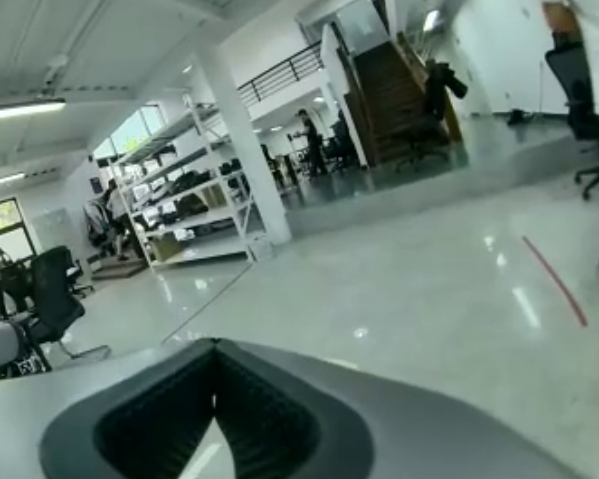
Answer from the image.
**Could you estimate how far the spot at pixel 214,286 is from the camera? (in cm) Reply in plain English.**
The distance between the lens and the spot at pixel 214,286 is 261.6cm.

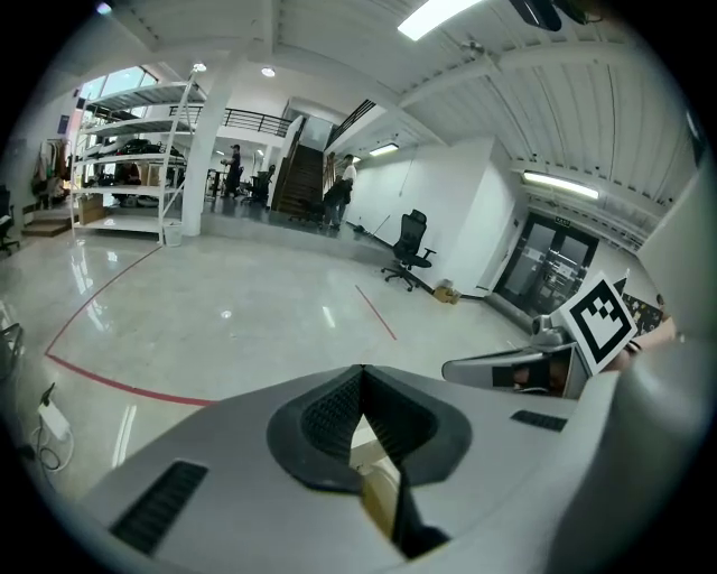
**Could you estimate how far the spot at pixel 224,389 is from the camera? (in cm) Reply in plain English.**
The distance between the lens and the spot at pixel 224,389 is 54.1cm.

